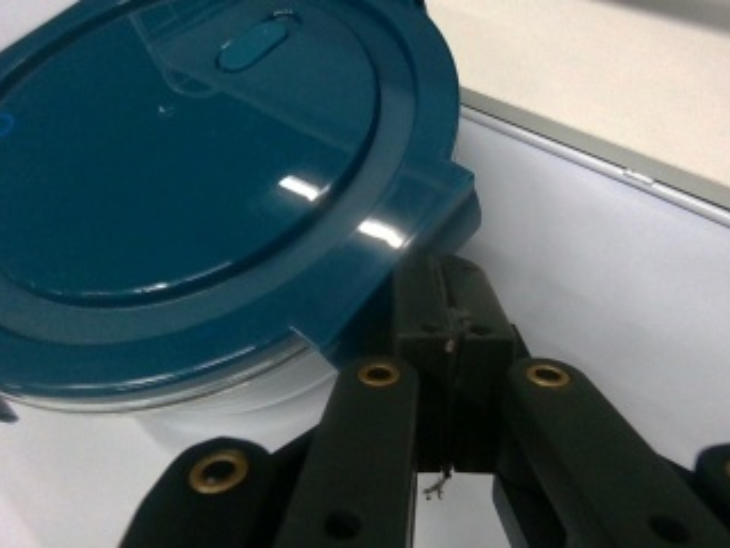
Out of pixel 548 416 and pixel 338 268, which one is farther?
pixel 338 268

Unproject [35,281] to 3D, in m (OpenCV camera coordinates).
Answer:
(-0.066, 0.002, 0.100)

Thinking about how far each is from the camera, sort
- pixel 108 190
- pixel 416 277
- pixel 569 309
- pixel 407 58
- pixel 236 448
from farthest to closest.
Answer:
pixel 569 309 → pixel 407 58 → pixel 108 190 → pixel 416 277 → pixel 236 448

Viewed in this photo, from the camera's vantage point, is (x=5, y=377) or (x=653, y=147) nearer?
(x=5, y=377)

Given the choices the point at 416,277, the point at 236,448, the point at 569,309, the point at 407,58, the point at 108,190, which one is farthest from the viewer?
the point at 569,309

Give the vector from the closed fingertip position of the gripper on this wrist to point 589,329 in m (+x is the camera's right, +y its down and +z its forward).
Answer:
(0.058, 0.009, 0.042)

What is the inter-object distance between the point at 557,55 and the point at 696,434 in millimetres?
148

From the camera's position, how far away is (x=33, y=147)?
0.431 feet

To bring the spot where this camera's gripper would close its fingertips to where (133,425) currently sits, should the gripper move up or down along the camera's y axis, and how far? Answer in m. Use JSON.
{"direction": "down", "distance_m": 0.041}

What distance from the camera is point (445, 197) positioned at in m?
0.10

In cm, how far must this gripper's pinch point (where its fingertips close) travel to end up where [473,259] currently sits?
6.8

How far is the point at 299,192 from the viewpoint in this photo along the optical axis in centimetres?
10.4

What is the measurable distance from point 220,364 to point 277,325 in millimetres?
12

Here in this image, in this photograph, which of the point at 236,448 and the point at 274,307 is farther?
the point at 274,307

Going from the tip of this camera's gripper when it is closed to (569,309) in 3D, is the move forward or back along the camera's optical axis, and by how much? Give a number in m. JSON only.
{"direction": "forward", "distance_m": 0.047}

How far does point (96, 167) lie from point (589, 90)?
0.17 metres

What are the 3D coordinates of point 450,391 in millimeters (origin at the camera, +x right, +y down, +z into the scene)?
(14, 19, 78)

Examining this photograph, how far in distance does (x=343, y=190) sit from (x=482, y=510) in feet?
0.30

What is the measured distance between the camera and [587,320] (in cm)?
15.6

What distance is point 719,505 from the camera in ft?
0.18

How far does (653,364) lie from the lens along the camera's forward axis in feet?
0.48

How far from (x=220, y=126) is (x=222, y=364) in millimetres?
65

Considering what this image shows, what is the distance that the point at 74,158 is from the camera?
4.92 inches

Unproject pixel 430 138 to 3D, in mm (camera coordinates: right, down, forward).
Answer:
(15, -31, 111)

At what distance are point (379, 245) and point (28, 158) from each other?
97 millimetres

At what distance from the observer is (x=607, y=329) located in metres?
0.15

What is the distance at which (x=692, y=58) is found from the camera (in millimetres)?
183
